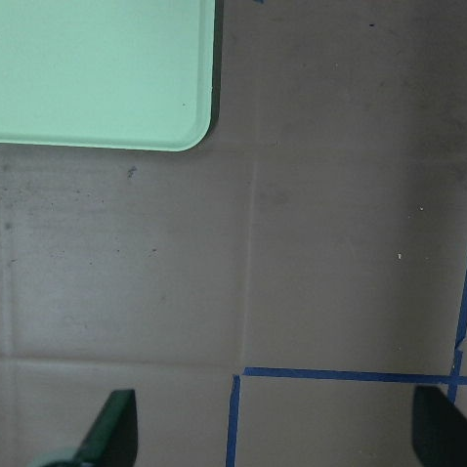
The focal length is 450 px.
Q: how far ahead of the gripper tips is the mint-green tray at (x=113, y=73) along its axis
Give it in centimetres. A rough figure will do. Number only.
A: 29
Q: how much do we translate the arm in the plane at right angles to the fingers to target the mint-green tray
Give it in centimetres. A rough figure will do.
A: left 13, up 18
